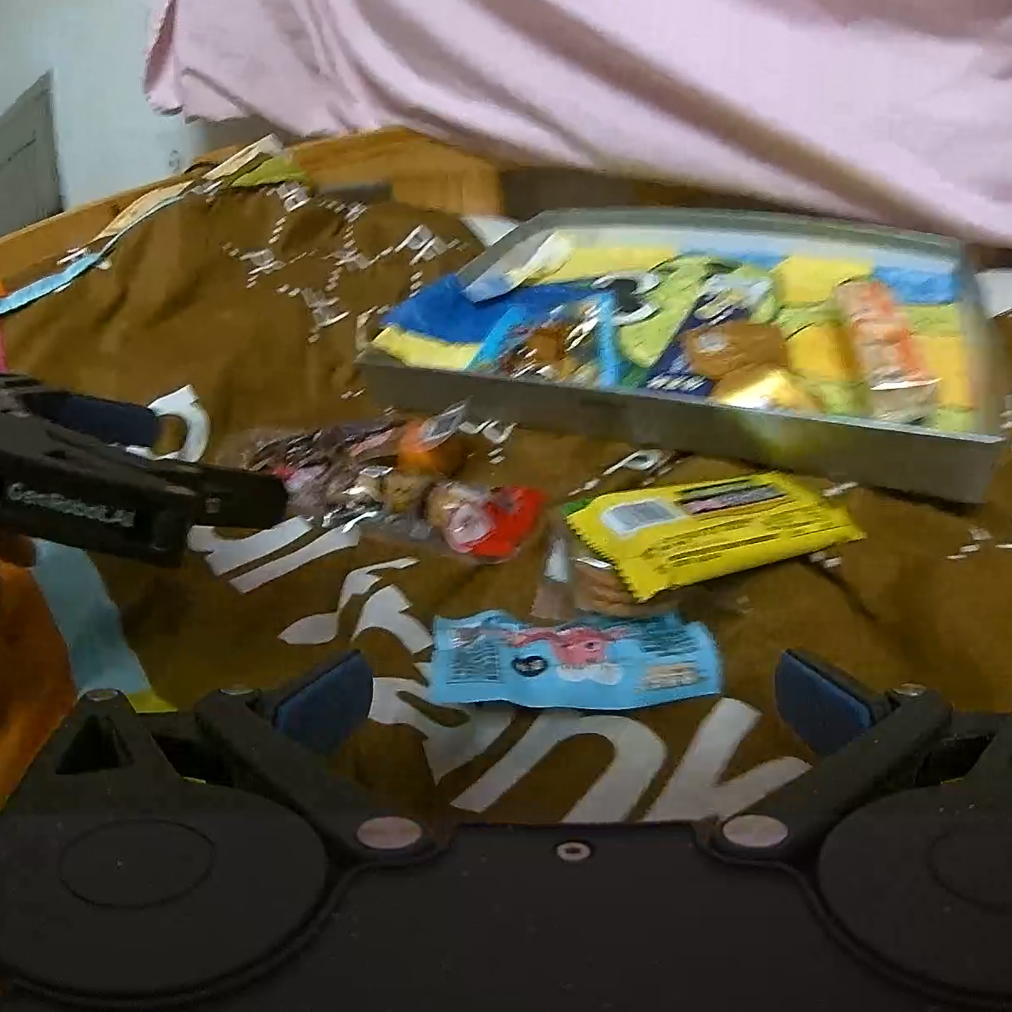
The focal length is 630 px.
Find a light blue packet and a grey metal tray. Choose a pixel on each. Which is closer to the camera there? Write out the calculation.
Light blue packet: at (574, 661), depth ≈ 18.9 cm
Grey metal tray: at (650, 420), depth ≈ 28.8 cm
Comparison: 18.9 < 28.8
Closer: light blue packet
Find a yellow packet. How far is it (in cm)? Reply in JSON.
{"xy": [709, 527], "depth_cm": 21.5}
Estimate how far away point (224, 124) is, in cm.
57.4
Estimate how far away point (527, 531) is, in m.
0.266
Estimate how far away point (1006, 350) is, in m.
0.282
